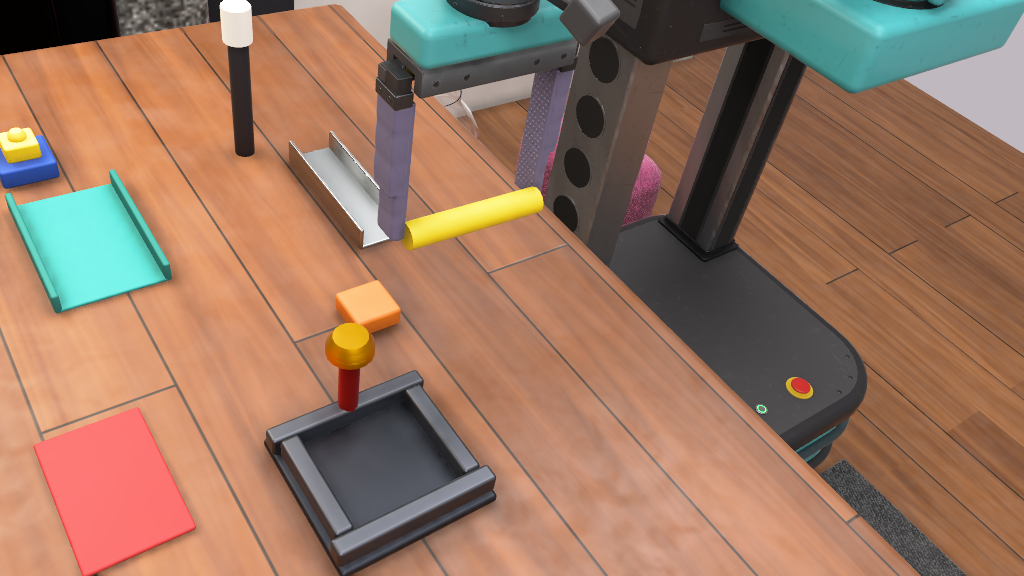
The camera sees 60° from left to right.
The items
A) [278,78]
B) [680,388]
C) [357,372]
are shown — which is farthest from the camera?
[278,78]

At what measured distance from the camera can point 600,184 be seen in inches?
53.82

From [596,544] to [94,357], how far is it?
0.423 meters

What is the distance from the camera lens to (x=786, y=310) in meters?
1.660

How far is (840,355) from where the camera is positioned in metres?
1.593

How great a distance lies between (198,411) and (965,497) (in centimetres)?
159.8

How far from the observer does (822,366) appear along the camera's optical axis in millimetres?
1565

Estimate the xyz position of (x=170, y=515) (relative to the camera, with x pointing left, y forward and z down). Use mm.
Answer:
(238, 613, 159)

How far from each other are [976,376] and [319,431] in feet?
5.940

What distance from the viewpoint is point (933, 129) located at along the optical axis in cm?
282.9

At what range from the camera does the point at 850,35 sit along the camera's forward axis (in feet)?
3.391

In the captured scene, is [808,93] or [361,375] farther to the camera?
[808,93]

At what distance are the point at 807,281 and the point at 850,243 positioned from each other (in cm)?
23.7

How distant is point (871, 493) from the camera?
1705 mm

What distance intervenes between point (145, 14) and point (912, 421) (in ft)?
5.432

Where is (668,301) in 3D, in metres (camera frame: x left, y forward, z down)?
(-0.290, 1.627, 0.025)

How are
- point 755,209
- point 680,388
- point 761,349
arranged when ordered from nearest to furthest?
point 680,388 < point 761,349 < point 755,209

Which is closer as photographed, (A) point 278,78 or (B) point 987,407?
(A) point 278,78

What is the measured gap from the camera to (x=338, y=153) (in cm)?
93.2

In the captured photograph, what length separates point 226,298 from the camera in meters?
0.773

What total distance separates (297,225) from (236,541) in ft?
1.122

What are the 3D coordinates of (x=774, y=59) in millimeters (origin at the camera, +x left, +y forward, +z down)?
(-434, 1454, -378)

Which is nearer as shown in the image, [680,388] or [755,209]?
[680,388]
